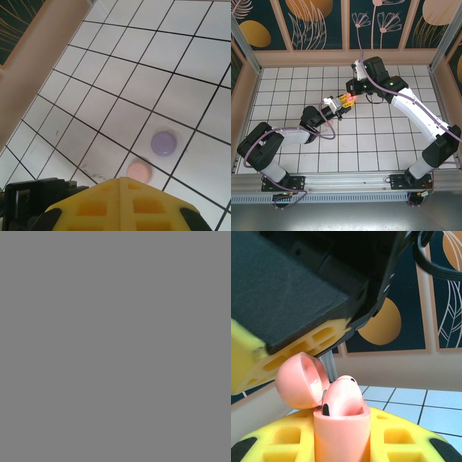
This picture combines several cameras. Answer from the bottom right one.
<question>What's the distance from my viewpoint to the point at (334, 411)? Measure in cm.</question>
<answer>Seen from the camera, the point at (334, 411) lies at a depth of 7.2 cm.</answer>
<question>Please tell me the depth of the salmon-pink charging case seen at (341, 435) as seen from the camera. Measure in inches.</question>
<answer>The salmon-pink charging case seen at (341, 435) is at a depth of 2.6 in.</answer>
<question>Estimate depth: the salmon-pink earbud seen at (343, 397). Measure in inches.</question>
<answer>Looking through the camera, the salmon-pink earbud seen at (343, 397) is about 3.0 in away.</answer>
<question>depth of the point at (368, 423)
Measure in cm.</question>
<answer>The distance between the lens and the point at (368, 423) is 7.1 cm.</answer>
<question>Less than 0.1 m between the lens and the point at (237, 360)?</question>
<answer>yes</answer>
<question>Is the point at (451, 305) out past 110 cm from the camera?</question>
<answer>no</answer>
